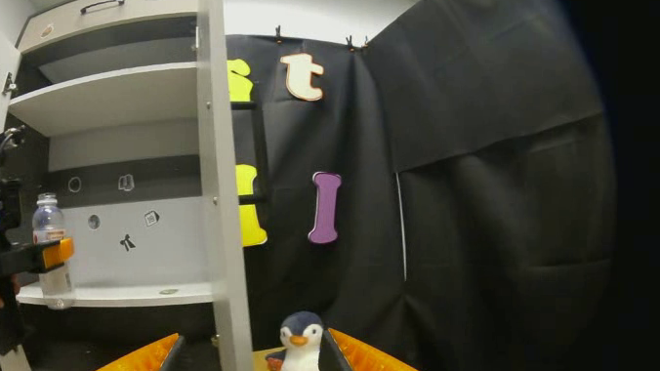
Estimate how far from the lens the spot at pixel (330, 367) is. I need it in cm. Number only. 11.4
Give me the range from the camera to the spot at pixel (167, 39). I need it in cm. Number only. 50.2
What's the spatial distance between the spot at pixel (330, 367) and the spot at pixel (404, 351) in cm? Number only. 122.8
Could you tell me how far apart the spot at pixel (114, 159) and the spot at pixel (167, 39) really are in cm? Number only. 37.3
